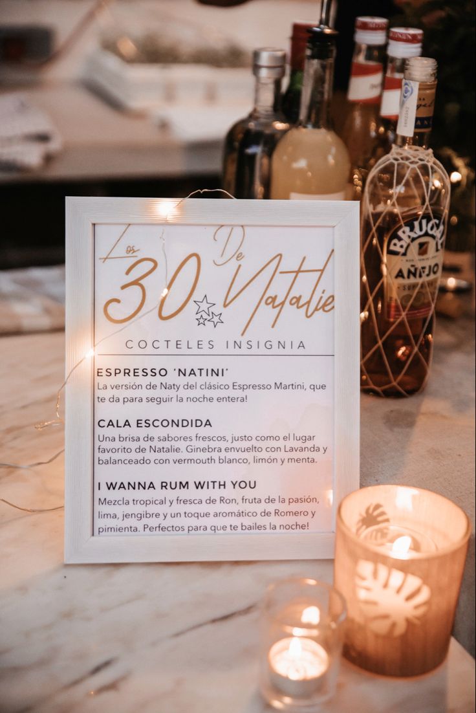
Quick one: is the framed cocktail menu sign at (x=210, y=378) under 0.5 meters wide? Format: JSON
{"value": true}
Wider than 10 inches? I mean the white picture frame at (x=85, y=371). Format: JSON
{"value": false}
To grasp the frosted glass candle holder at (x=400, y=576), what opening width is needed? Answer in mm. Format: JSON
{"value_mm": 82}
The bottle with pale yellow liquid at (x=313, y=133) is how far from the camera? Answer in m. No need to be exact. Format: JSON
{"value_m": 1.01}
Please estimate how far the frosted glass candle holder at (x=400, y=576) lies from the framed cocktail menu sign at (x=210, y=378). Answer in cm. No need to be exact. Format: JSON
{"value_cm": 21}
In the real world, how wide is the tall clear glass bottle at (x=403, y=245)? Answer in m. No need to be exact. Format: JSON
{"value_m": 0.07}
